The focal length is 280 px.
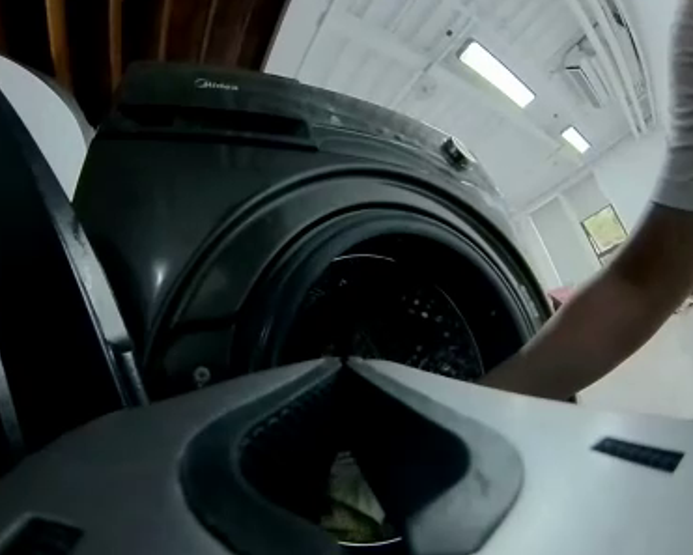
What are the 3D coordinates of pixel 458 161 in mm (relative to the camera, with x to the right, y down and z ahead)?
(181, -180, 407)

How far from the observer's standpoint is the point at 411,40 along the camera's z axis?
5.491 feet

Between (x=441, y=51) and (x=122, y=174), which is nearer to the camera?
(x=122, y=174)

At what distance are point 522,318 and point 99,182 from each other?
47.3cm

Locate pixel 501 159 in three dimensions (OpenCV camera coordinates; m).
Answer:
(2.185, -1.567, 3.423)

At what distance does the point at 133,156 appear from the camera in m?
0.17

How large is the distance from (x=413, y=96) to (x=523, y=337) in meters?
2.60

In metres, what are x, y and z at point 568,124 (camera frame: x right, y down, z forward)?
(3.077, -1.946, 2.911)

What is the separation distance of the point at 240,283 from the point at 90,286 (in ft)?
0.31

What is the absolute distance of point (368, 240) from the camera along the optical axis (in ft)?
0.87

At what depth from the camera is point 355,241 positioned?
24.7 centimetres

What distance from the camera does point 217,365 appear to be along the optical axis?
0.17m

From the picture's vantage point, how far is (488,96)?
233.7cm

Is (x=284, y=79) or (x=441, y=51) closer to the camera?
(x=284, y=79)

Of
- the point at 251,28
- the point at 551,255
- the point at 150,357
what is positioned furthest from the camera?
the point at 551,255

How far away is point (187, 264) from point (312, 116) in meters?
0.21

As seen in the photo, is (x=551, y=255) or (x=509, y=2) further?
(x=551, y=255)

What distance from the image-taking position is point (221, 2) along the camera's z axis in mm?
1038

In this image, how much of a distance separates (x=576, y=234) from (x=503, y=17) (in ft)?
15.00

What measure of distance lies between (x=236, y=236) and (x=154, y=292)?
0.222ft

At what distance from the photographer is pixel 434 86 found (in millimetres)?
2156

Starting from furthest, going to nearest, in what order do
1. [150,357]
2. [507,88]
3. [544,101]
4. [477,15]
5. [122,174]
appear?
[544,101], [507,88], [477,15], [122,174], [150,357]

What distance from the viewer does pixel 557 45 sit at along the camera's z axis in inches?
70.09
